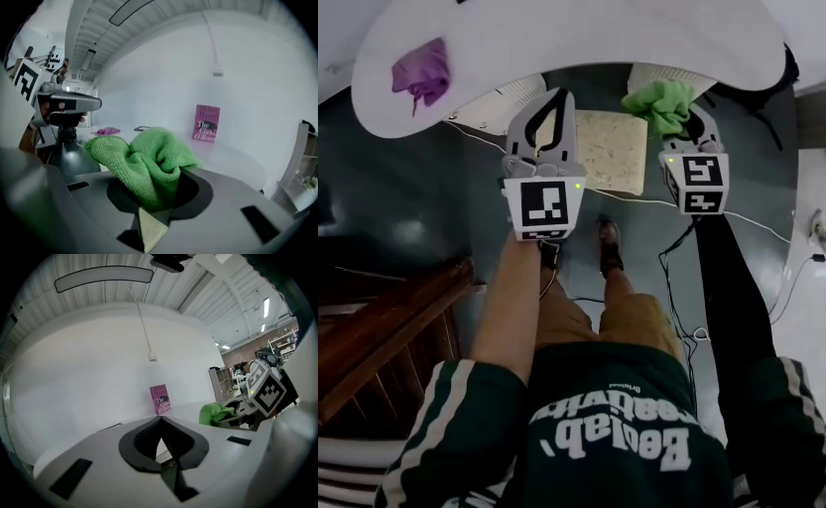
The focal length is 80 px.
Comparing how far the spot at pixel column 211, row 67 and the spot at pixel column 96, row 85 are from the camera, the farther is the spot at pixel column 96, row 85.
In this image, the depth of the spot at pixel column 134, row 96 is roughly 101 cm.
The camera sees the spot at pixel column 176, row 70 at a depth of 67 cm.
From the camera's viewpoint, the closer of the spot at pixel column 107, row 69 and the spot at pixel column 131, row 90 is the spot at pixel column 131, row 90.
